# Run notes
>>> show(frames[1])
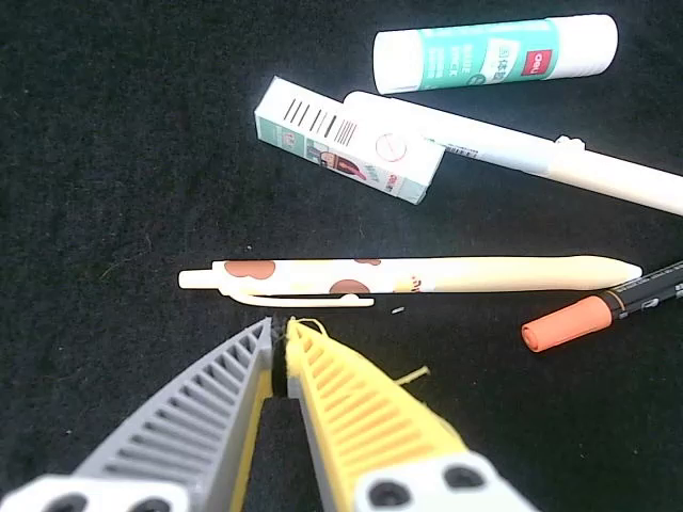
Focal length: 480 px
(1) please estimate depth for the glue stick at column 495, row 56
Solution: The glue stick at column 495, row 56 has a depth from the camera of 17.4cm.
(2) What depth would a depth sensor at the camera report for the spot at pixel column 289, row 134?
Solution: The picture puts the spot at pixel column 289, row 134 at a depth of 16.5cm.
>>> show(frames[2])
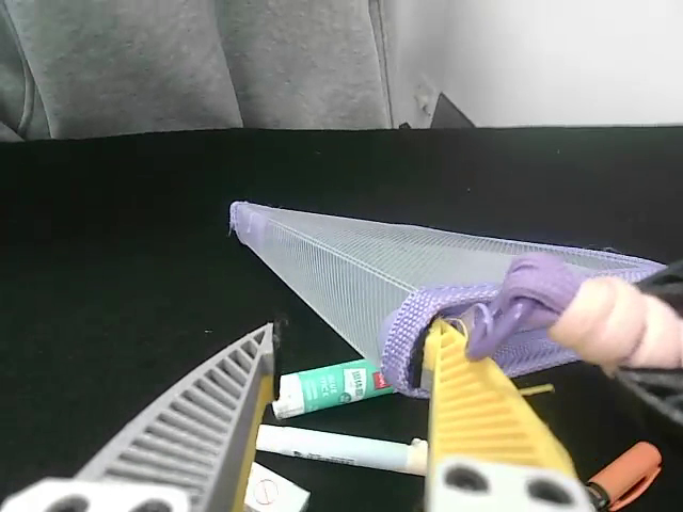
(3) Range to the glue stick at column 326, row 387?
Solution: The glue stick at column 326, row 387 is at a depth of 24.9cm.
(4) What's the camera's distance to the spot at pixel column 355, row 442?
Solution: The picture puts the spot at pixel column 355, row 442 at a depth of 23.5cm.
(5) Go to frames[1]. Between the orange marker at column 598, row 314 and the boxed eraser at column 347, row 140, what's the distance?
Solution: The orange marker at column 598, row 314 and the boxed eraser at column 347, row 140 sit about 9.8cm from each other.
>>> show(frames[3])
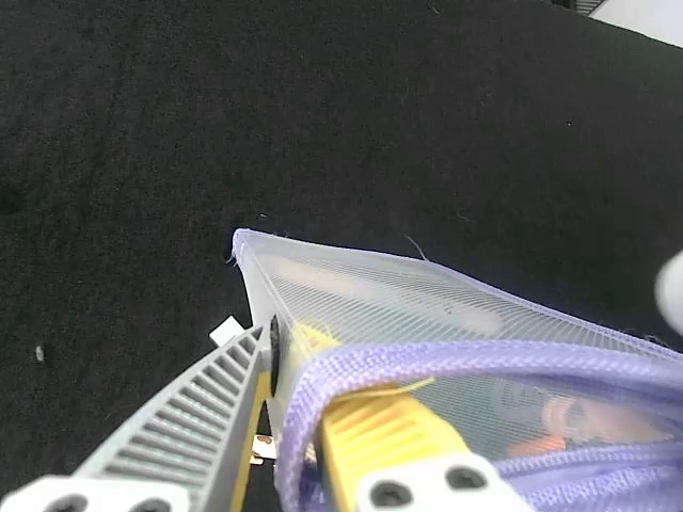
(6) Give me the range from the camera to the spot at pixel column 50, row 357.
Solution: As far as I can tell, the spot at pixel column 50, row 357 is 25.7cm from the camera.
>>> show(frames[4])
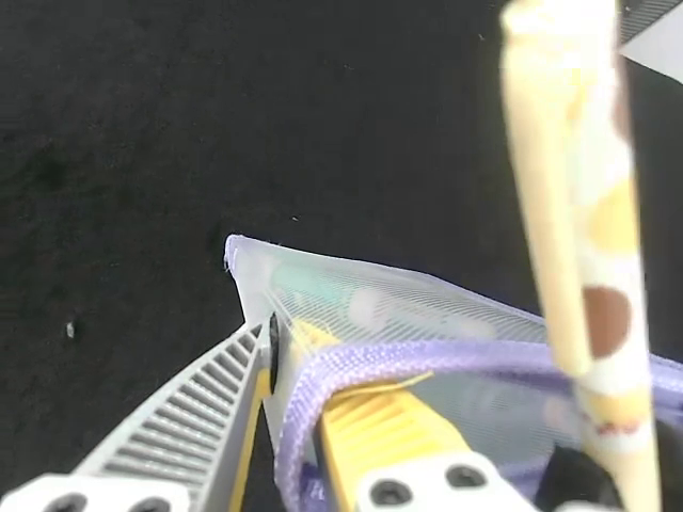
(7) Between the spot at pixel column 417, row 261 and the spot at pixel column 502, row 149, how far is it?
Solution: The distance of the spot at pixel column 502, row 149 from the spot at pixel column 417, row 261 is about 11.4cm.
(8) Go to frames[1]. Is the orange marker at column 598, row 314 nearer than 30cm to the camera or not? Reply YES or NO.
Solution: YES
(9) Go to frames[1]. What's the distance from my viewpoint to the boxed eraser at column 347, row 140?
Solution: As far as I can tell, the boxed eraser at column 347, row 140 is 16.1cm from the camera.
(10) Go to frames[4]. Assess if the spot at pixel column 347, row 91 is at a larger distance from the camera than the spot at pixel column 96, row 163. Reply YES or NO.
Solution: YES
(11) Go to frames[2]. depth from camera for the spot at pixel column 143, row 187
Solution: Looking through the camera, the spot at pixel column 143, row 187 is about 39.3cm away.
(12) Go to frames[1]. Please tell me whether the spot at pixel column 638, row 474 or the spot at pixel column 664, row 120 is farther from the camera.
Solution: From the camera's viewpoint, the farther of the spot at pixel column 638, row 474 and the spot at pixel column 664, row 120 is the spot at pixel column 664, row 120.
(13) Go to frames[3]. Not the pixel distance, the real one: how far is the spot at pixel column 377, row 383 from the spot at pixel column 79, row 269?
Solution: The distance of the spot at pixel column 377, row 383 from the spot at pixel column 79, row 269 is about 22.6cm.
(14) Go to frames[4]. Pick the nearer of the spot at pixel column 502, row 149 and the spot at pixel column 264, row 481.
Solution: Between the spot at pixel column 502, row 149 and the spot at pixel column 264, row 481, the lens is nearest to the spot at pixel column 264, row 481.
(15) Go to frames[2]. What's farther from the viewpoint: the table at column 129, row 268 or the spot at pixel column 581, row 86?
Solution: From the camera's viewpoint, the farther of the table at column 129, row 268 and the spot at pixel column 581, row 86 is the spot at pixel column 581, row 86.
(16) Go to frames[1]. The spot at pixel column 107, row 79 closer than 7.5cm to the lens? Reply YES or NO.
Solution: NO
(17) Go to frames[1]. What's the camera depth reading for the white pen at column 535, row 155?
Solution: The range from the camera to the white pen at column 535, row 155 is 16.6cm.
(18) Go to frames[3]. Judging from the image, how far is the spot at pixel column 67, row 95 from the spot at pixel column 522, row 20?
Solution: A string stretched from the spot at pixel column 67, row 95 to the spot at pixel column 522, row 20 would measure 32.5cm.
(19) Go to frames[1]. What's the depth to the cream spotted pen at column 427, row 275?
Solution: The cream spotted pen at column 427, row 275 sits 15.5cm from the camera.
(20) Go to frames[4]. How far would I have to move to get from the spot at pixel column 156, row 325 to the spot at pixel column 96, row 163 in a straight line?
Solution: The actual distance between the spot at pixel column 156, row 325 and the spot at pixel column 96, row 163 is close to 10.4cm.
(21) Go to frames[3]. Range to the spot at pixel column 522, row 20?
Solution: The range from the camera to the spot at pixel column 522, row 20 is 37.2cm.
